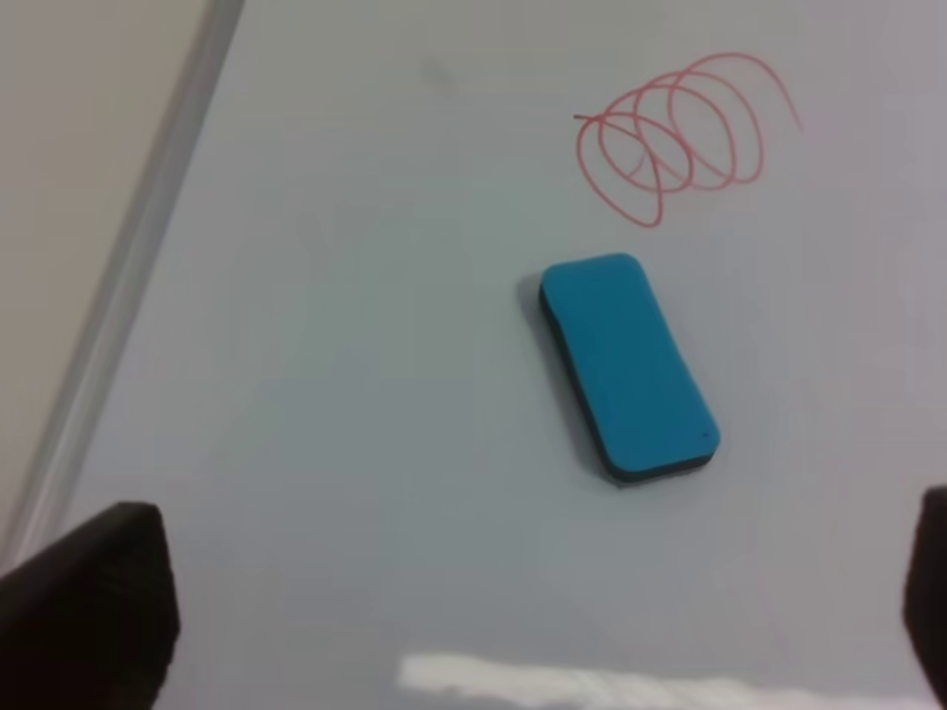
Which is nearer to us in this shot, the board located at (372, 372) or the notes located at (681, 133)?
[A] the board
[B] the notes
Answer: A
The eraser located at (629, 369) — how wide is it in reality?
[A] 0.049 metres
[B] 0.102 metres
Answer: A
